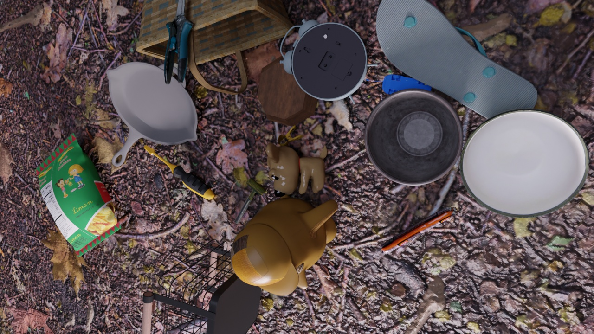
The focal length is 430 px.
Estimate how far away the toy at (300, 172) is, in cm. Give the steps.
Endpoints: (268, 169), (324, 169)
Actual size ≈ 10.1 cm
Size in pixels = 324 - 268 = 56 px
Distance from the camera = focal length · actual size / size in pixels = 430 · 10.1 / 56 = 77.6 cm
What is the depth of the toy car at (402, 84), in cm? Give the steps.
Endpoints: (382, 91), (431, 87)
Actual size ≈ 7.8 cm
Size in pixels = √((431 - 382)² + (91 - 87)²) = 49 px
Distance from the camera = focal length · actual size / size in pixels = 430 · 7.8 / 49 = 68.4 cm
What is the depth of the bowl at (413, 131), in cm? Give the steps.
Endpoints: (364, 137), (462, 137)
Actual size ≈ 15.2 cm
Size in pixels = 462 - 364 = 98 px
Distance from the camera = focal length · actual size / size in pixels = 430 · 15.2 / 98 = 66.7 cm
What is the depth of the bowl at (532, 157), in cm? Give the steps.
Endpoints: (460, 163), (588, 162)
Actual size ≈ 17.9 cm
Size in pixels = √((588 - 460)² + (163 - 162)²) = 128 px
Distance from the camera = focal length · actual size / size in pixels = 430 · 17.9 / 128 = 60.1 cm
